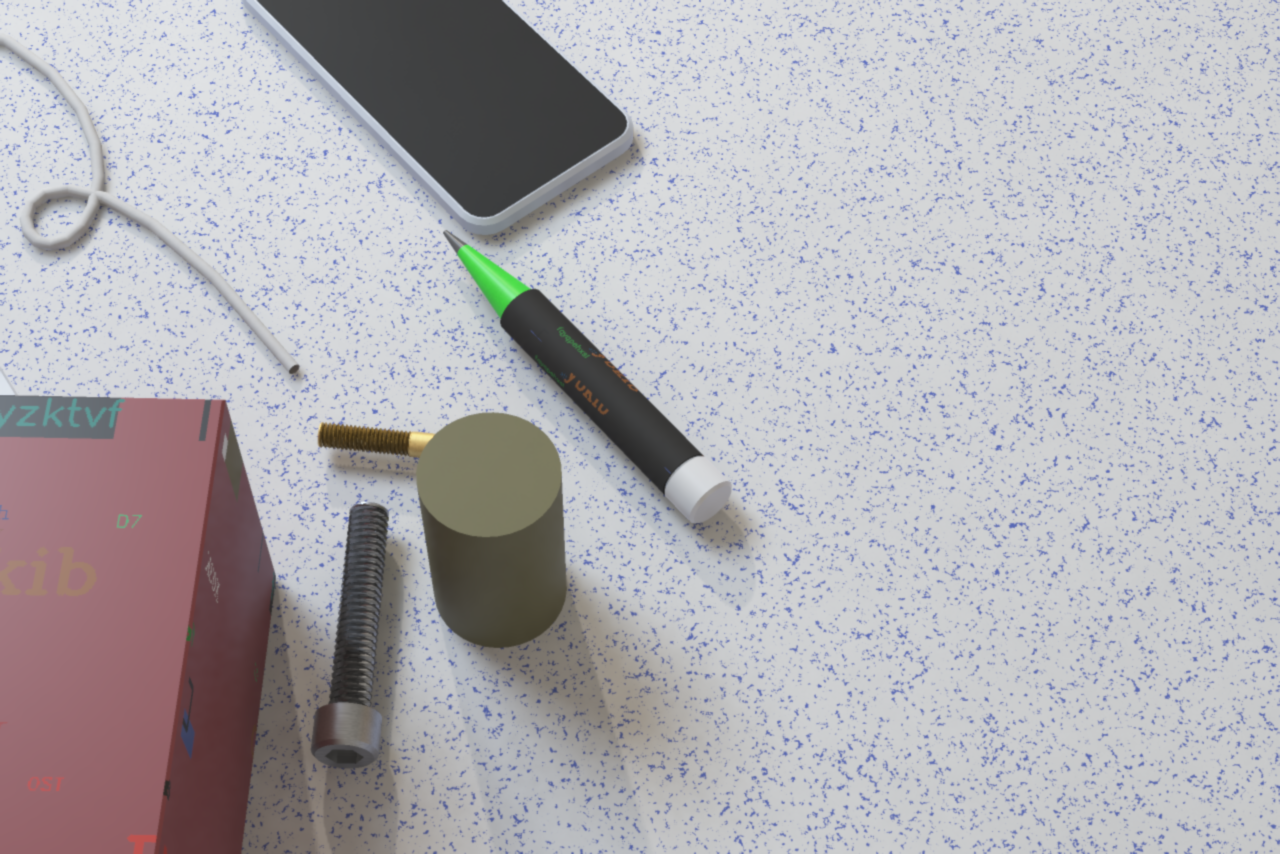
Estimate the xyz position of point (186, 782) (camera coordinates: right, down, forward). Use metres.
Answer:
(-0.107, 0.084, 0.502)

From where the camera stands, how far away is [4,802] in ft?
1.57

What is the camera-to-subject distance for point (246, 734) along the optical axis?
0.58 metres

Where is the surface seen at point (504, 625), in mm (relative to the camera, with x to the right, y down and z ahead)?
(-38, 56, 597)

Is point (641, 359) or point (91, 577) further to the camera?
point (641, 359)

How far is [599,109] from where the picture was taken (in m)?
0.71

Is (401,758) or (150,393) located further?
(150,393)

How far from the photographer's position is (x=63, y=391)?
25.75 inches

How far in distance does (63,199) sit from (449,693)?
222 mm

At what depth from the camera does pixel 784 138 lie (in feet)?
2.33

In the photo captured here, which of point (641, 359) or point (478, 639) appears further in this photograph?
point (641, 359)

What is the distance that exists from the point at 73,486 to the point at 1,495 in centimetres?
1.8

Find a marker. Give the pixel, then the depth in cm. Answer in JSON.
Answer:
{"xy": [600, 389], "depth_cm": 63.7}

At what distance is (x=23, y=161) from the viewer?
0.70 metres

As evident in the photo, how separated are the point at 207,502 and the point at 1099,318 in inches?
11.72

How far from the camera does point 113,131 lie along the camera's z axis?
71.0cm

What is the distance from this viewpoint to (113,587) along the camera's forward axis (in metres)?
0.51

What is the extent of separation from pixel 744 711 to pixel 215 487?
0.17 metres
